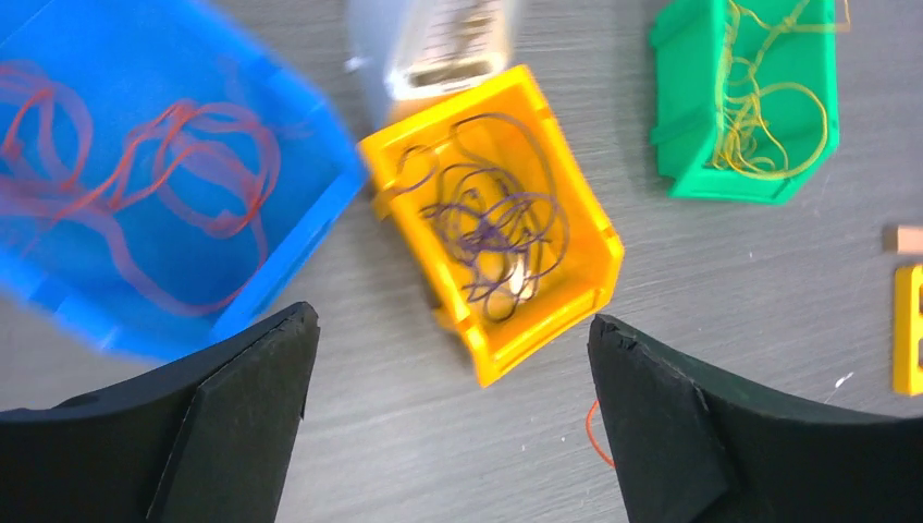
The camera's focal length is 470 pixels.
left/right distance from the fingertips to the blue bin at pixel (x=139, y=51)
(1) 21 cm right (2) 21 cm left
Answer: (2) 21 cm left
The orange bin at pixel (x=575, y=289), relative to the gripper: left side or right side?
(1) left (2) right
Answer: (2) right
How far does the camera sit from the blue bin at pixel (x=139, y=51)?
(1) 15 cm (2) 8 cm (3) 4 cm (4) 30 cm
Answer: (4) 30 cm
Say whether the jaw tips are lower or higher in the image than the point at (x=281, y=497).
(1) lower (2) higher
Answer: (2) higher
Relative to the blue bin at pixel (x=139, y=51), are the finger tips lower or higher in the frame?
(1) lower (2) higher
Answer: (1) lower
